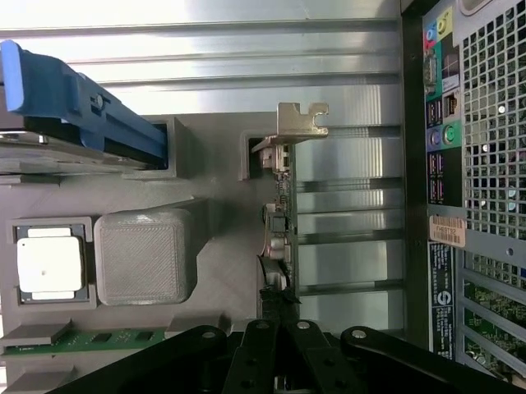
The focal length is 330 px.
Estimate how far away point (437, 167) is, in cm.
21.7
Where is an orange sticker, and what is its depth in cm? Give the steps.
Position in the image: (448, 232)
Edge pixels: (446, 243), (449, 217)
Span in pixels = √((449 − 446)² + (243 − 217)²) = 26 px
Actual span ≈ 1.7 cm
Depth = focal length × actual span / span in pixels = 330 × 1.7 / 26 = 21.6 cm
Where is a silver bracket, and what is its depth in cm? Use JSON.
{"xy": [301, 121], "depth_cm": 11.7}
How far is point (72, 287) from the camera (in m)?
0.22
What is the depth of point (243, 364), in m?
0.08
